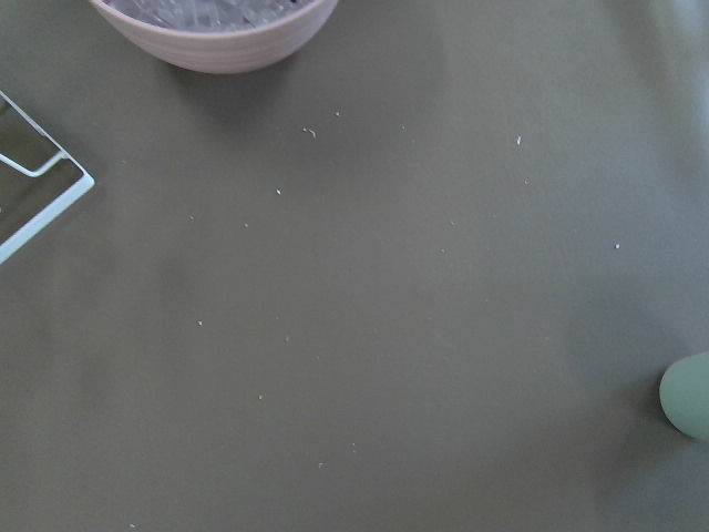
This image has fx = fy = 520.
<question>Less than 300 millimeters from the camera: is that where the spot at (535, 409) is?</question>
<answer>no</answer>
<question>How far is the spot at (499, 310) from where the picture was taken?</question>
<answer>approximately 379 millimeters</answer>
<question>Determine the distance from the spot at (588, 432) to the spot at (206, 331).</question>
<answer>approximately 277 millimeters</answer>
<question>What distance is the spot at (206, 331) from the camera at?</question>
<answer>approximately 355 millimeters</answer>
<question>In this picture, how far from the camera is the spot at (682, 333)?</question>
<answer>approximately 389 millimeters</answer>
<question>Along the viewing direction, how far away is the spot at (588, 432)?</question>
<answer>approximately 364 millimeters</answer>
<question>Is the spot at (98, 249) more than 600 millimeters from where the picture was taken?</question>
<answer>no</answer>
